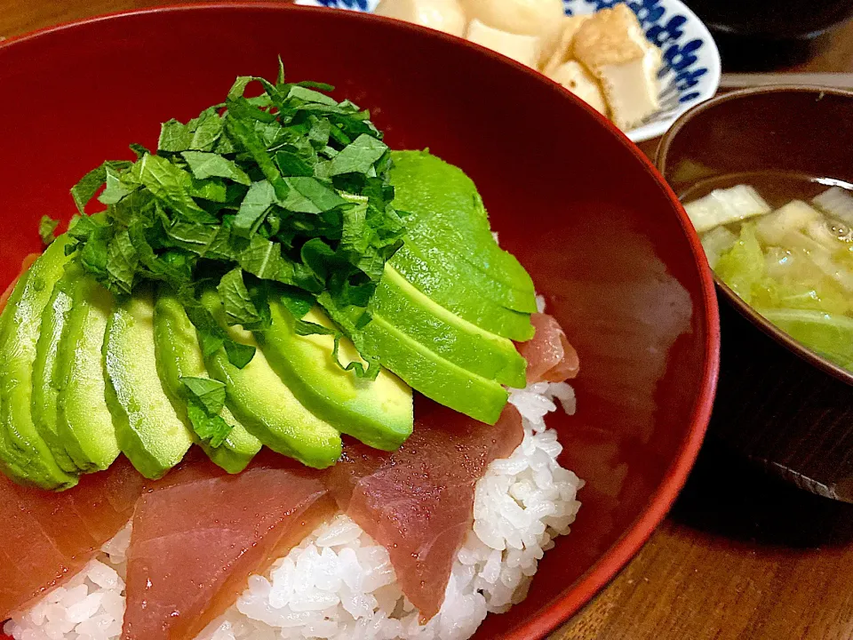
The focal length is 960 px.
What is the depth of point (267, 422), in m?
0.191
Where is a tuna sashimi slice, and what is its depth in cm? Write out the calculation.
Location: (422, 492)
Edges: (392, 564), (463, 416)
Span in pixels = √((463 - 392)² + (564 - 416)²) = 164 px
Physical span ≈ 3.5 cm
Distance from the camera = focal length × physical span / span in pixels = 960 × 3.5 / 164 = 20.5 cm
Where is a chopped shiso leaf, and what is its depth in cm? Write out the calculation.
Location: (248, 212)
Edges: (69, 247), (392, 188)
Span in pixels = √((392 - 69)² + (247 - 188)²) = 328 px
Physical span ≈ 6.9 cm
Distance from the camera = focal length × physical span / span in pixels = 960 × 6.9 / 328 = 20.2 cm
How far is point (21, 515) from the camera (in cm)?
19.9
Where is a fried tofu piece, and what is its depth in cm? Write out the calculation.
Location: (506, 43)
Edges: (468, 28), (538, 55)
Span in pixels = √((538 - 468)² + (55 - 28)²) = 75 px
Physical span ≈ 2.9 cm
Distance from the camera = focal length × physical span / span in pixels = 960 × 2.9 / 75 = 37.1 cm
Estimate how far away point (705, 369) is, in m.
0.206
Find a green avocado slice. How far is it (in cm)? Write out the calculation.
Location: (86, 377)
Edges: (83, 274), (88, 469)
Span in pixels = √((88 - 83)² + (469 - 274)²) = 195 px
Physical span ≈ 4.0 cm
Distance from the camera = focal length × physical span / span in pixels = 960 × 4.0 / 195 = 19.7 cm
